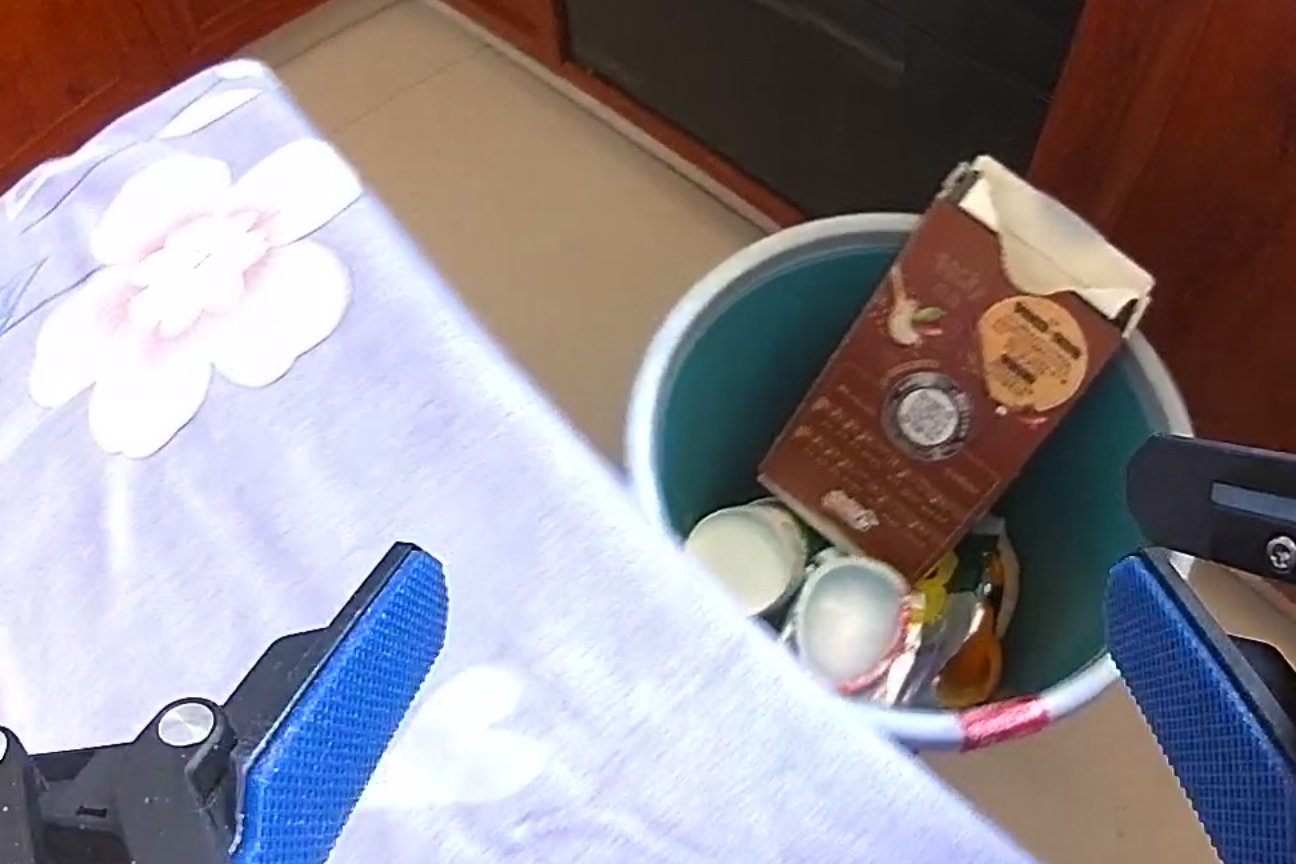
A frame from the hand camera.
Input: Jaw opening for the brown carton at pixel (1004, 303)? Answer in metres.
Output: 0.100 m
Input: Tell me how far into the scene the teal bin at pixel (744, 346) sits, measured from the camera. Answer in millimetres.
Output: 377 mm
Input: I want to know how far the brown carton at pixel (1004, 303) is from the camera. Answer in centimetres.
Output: 34.3 cm
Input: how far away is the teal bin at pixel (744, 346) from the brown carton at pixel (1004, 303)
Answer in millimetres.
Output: 119 mm
